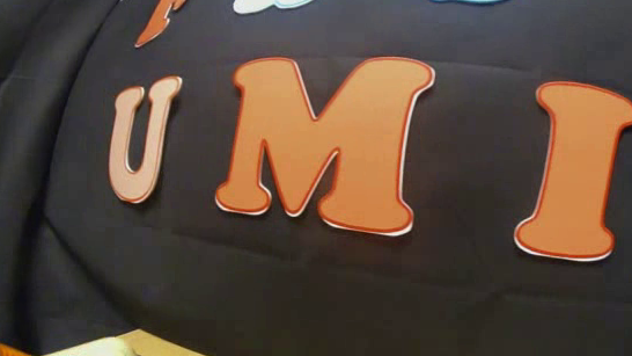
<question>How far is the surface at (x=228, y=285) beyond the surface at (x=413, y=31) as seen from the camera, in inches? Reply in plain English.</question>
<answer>The range offset of the surface at (x=228, y=285) beyond the surface at (x=413, y=31) is 4.2 inches.</answer>
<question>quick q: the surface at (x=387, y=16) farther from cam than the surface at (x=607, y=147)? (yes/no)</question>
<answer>yes</answer>
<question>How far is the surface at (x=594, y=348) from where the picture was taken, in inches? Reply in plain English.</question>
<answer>Looking through the camera, the surface at (x=594, y=348) is about 15.8 inches away.</answer>
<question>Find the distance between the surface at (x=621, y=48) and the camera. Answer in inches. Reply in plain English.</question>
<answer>The surface at (x=621, y=48) lies at roughly 16.5 inches from the camera.</answer>
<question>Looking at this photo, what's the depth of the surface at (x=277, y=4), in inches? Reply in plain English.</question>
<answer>The camera sees the surface at (x=277, y=4) at a depth of 27.9 inches.</answer>
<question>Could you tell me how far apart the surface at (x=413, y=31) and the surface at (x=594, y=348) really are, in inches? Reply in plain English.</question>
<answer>The distance separating the surface at (x=413, y=31) and the surface at (x=594, y=348) is roughly 26.3 inches.</answer>
